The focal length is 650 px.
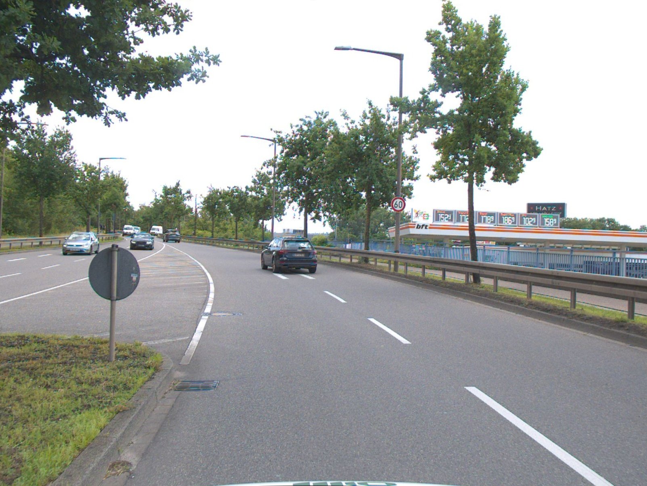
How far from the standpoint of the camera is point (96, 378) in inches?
262

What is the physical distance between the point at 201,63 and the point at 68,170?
4709 centimetres

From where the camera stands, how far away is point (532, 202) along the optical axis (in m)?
56.1

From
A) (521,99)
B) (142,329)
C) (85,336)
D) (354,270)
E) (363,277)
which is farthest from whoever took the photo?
(354,270)

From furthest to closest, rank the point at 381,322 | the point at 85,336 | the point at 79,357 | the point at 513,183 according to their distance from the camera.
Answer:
the point at 513,183, the point at 381,322, the point at 85,336, the point at 79,357

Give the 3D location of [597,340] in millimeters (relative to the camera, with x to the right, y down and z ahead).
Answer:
(4193, 1417, 10081)

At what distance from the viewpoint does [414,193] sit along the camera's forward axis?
3073 centimetres

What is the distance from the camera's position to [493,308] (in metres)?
14.6

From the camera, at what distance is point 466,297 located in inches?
666

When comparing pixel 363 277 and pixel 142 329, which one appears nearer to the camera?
pixel 142 329

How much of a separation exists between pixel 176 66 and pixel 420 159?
23479 millimetres

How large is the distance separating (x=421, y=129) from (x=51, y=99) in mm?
13554

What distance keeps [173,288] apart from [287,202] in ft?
86.2

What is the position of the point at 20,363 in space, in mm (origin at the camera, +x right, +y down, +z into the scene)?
(-3495, 1328, 7479)

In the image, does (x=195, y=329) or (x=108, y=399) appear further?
(x=195, y=329)

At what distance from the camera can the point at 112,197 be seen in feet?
247

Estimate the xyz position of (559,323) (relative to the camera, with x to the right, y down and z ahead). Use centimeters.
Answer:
(432, 141, 1207)

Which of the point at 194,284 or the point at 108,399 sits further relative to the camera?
the point at 194,284

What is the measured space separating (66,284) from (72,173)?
111 feet

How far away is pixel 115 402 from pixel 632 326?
8101mm

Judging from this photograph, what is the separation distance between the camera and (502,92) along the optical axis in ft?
64.0

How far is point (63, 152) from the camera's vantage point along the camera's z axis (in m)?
52.1

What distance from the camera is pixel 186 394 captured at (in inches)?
269
